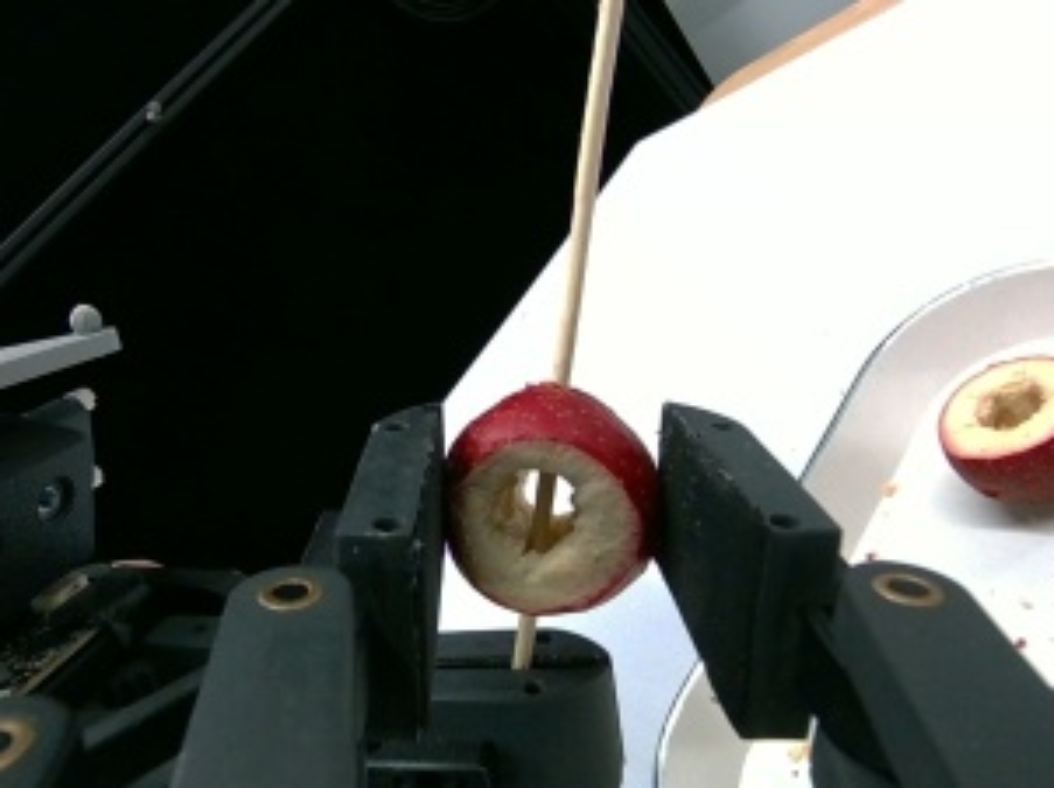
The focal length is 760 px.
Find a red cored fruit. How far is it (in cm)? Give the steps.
Location: (548, 429)
Edges: (551, 383), (551, 614)
Apparent size = 614 - 383 = 231 px
Real size ~ 2.9 cm
Distance from the camera = focal length * real size / apparent size = 760 * 2.9 / 231 = 9.5 cm
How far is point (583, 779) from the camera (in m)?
0.11
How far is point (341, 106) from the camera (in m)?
1.25
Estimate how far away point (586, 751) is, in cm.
11.2
